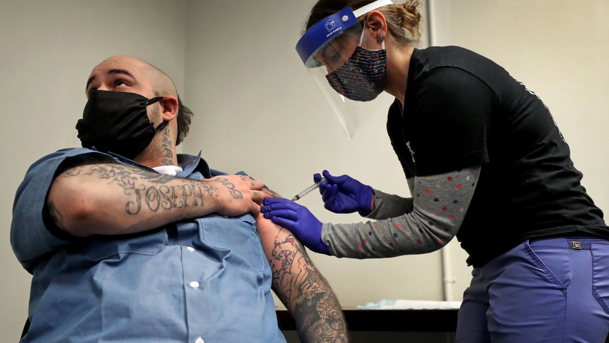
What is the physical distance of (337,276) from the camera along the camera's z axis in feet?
8.46

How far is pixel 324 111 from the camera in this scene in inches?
109

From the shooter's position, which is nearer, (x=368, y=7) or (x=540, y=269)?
(x=540, y=269)

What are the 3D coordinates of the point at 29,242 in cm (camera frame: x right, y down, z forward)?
(-62, 16, 105)

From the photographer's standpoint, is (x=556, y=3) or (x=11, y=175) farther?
(x=556, y=3)

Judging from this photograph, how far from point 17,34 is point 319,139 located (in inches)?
62.2

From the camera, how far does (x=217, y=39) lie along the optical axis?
316cm

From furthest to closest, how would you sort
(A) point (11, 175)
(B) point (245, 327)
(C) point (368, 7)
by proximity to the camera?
(A) point (11, 175)
(C) point (368, 7)
(B) point (245, 327)

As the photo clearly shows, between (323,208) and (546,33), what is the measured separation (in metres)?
1.45

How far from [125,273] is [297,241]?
0.53 metres

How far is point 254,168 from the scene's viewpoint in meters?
2.89

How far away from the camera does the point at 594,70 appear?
2.29 meters

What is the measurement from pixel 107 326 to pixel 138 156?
0.60m

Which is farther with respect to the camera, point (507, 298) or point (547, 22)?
point (547, 22)

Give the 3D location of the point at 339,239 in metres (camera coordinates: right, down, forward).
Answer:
(0.10, 0.19, 1.37)

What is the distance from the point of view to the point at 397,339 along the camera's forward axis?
246cm

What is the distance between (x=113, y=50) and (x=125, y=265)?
1.91 m

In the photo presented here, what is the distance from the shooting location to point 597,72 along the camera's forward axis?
228cm

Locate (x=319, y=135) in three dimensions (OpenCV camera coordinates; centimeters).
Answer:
(9, -21, 274)

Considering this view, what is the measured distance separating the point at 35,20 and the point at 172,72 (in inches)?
39.8

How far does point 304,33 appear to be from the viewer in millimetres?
1506

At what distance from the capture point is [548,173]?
1.23 m

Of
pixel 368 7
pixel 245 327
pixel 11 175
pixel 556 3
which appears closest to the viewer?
pixel 245 327
